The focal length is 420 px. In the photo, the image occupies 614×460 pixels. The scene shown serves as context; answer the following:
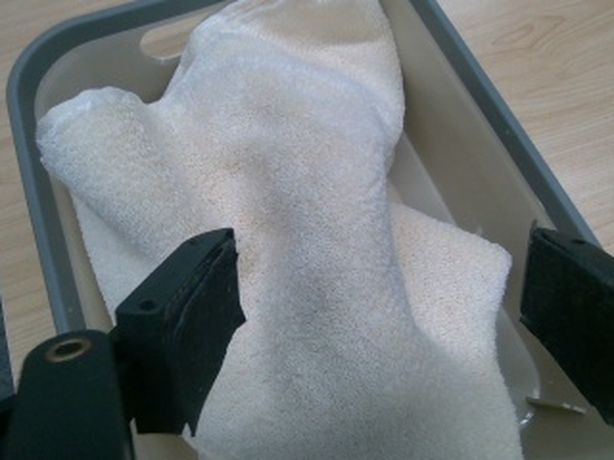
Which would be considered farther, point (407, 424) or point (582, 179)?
point (582, 179)

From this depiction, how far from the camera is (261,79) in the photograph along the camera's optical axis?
7.21 inches

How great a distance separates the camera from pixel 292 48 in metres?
0.210

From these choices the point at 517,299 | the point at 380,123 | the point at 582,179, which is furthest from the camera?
the point at 582,179

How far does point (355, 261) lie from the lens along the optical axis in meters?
0.132

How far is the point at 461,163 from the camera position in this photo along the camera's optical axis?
0.707 feet

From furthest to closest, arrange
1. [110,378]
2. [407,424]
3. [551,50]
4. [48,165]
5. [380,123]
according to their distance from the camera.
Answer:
[551,50], [380,123], [48,165], [407,424], [110,378]

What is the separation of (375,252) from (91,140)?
10.6 cm

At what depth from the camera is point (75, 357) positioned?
0.213 feet

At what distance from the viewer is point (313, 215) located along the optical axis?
142 millimetres

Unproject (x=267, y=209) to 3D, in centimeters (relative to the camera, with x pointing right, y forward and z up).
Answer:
(-1.5, 16.6, 0.8)

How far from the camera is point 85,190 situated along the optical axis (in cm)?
15.4

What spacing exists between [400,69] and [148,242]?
15.8 cm

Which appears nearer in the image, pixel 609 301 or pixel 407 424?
pixel 609 301

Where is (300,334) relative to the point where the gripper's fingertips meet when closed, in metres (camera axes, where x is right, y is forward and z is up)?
(-0.020, 0.025, -0.027)

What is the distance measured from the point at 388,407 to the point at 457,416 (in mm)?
24

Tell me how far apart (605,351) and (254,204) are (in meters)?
0.129

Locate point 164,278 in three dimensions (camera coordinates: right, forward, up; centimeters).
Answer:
(-2.6, 7.8, -0.9)

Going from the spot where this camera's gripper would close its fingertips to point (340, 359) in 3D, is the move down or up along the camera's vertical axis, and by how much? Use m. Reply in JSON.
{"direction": "down", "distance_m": 0.033}

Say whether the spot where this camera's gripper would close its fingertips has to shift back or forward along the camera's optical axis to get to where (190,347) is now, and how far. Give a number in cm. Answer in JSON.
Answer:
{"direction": "back", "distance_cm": 3.8}

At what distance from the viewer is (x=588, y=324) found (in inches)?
2.95

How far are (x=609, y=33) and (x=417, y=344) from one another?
0.301m

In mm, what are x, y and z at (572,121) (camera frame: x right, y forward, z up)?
(178, 266, 73)

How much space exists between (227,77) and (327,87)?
0.046m

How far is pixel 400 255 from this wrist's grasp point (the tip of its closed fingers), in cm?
7.2

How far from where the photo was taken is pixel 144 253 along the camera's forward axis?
6.16 inches

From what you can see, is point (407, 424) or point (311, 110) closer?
point (407, 424)
